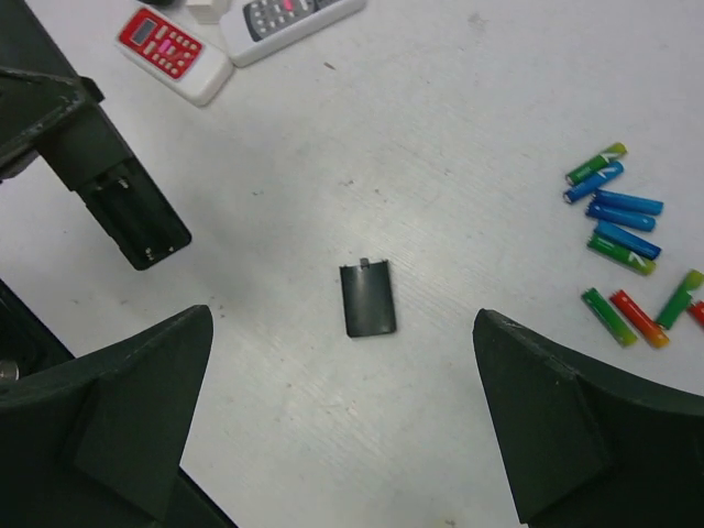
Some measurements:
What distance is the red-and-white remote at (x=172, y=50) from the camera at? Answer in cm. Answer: The red-and-white remote at (x=172, y=50) sits about 40.7 cm away.
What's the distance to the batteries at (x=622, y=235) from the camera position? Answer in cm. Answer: Estimated at 29.3 cm.
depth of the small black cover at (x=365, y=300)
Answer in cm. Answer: About 33.2 cm.
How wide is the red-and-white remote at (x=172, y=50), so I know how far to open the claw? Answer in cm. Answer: Looks like 5.1 cm.
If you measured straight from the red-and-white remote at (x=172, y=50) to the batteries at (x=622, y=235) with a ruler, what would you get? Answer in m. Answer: My estimate is 0.415 m.
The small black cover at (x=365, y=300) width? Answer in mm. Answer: My estimate is 38 mm.
